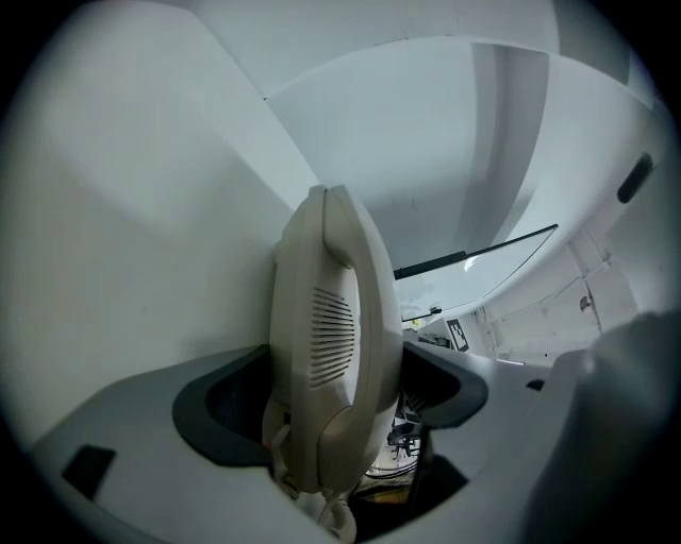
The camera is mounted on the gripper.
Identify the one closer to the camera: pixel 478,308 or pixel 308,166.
pixel 308,166
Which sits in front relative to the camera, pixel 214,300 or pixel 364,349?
pixel 364,349
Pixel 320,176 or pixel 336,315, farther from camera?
pixel 320,176
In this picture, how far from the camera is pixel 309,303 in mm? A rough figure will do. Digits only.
75
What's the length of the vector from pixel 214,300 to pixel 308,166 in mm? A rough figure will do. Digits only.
350
